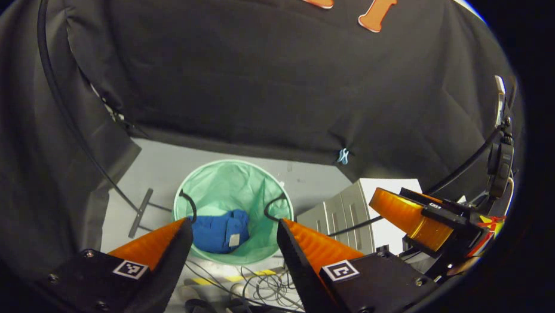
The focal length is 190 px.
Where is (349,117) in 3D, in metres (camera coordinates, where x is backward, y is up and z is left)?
(-0.999, 0.237, -0.413)

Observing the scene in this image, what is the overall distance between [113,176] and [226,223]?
65.4cm

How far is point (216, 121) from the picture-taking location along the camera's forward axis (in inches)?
35.25

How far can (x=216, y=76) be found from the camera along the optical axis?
0.666m

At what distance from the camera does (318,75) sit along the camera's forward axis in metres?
0.751

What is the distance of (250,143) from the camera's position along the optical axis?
3.671 ft

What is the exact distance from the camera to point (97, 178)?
2.054 ft

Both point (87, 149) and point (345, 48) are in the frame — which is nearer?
point (87, 149)

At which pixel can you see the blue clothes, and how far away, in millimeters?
[218, 231], 794 millimeters

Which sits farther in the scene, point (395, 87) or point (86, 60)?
point (395, 87)

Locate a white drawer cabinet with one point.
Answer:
[352,207]

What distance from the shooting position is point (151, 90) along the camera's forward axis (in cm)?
64.5

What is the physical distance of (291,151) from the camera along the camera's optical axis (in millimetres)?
1275

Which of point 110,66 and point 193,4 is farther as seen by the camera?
point 110,66

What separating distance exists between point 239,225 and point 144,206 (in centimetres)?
49.0

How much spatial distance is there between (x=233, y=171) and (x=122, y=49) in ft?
2.280

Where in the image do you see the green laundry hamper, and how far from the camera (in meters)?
(233, 193), 0.810 meters

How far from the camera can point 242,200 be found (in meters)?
0.838

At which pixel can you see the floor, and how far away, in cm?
[163,162], 94.5 cm

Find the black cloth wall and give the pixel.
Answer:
[239, 78]

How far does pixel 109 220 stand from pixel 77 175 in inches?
12.92

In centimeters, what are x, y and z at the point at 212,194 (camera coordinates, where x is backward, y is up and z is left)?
(-78.1, -19.4, 27.3)
